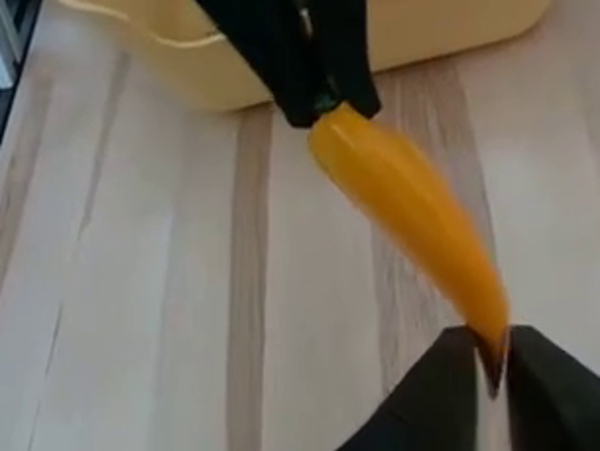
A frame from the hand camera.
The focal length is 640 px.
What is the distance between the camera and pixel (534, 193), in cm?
~23.3 cm.
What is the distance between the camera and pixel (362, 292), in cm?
~23.9 cm.
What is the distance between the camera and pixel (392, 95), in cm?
~28.2 cm.
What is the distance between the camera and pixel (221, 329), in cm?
~25.3 cm.
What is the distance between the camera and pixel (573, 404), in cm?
~7.0 cm.
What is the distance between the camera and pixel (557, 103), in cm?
~25.0 cm.
